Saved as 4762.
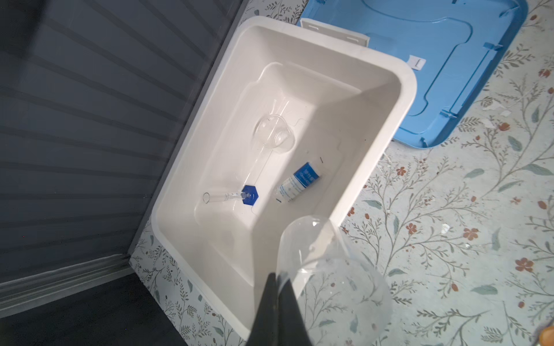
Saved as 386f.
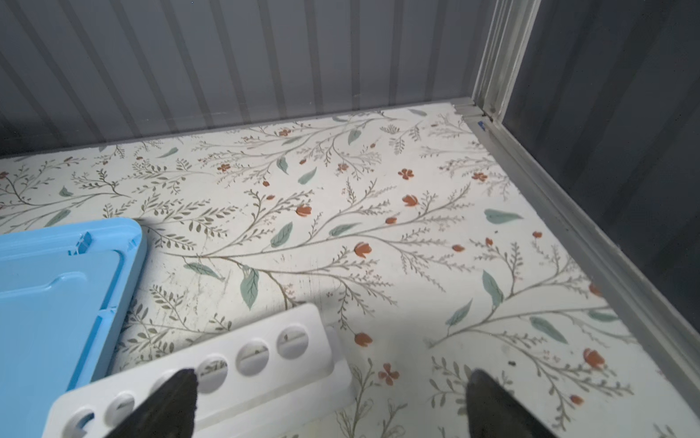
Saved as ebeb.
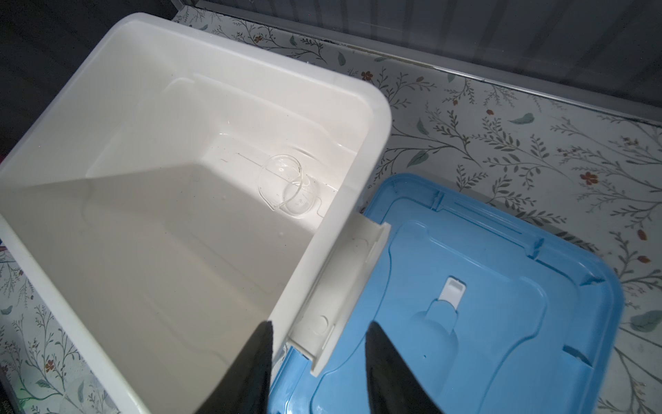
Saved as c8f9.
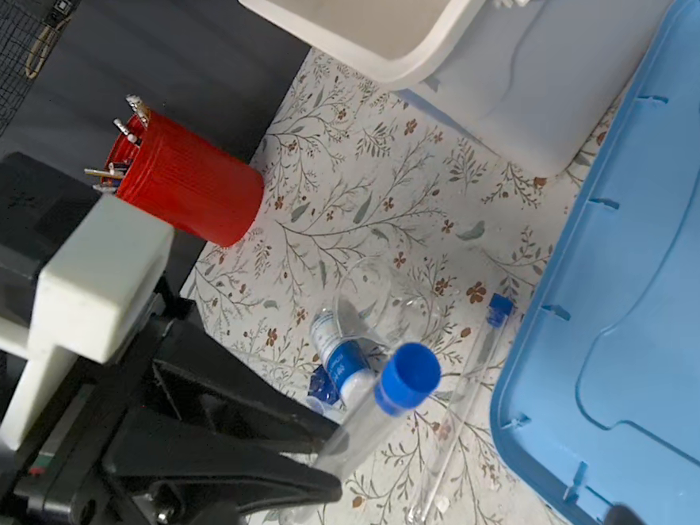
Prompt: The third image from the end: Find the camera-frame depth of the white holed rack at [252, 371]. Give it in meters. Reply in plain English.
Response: 0.152 m.

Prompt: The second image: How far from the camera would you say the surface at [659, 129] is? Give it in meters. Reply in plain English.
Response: 0.261 m from the camera.

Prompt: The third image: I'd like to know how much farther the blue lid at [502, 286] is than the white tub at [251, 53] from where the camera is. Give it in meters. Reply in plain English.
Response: The gap is 0.054 m.

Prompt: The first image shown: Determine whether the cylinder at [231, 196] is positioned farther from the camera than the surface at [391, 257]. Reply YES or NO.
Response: YES.

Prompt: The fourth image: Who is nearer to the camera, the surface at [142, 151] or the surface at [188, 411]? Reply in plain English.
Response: The nearer one is the surface at [188, 411].

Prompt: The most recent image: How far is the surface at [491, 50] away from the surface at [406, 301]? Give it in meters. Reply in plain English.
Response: It comes to 0.225 m.

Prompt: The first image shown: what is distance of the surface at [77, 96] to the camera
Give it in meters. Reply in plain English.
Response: Approximately 0.348 m.

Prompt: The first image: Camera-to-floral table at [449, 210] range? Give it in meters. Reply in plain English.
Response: That's 0.300 m.

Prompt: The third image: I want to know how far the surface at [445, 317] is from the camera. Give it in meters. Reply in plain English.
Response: Approximately 0.248 m.

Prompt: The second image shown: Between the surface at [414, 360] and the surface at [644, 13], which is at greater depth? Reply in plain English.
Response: The surface at [644, 13] is the more distant one.

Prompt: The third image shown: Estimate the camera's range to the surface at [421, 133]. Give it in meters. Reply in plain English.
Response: Maybe 0.320 m.

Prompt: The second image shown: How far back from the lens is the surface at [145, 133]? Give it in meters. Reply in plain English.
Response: Roughly 0.439 m from the viewpoint.

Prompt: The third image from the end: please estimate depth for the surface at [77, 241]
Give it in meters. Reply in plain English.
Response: 0.268 m.

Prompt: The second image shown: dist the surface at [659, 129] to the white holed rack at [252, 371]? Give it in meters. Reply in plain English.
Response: It's about 0.352 m.

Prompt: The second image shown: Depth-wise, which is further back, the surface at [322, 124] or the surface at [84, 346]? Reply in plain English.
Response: I'd go with the surface at [322, 124].

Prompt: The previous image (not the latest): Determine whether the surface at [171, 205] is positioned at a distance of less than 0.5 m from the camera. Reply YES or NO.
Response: YES.

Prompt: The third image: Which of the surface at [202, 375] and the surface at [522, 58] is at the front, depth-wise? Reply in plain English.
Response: I'd say the surface at [202, 375].

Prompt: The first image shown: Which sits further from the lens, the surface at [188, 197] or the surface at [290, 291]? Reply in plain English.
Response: The surface at [188, 197] is the farther one.

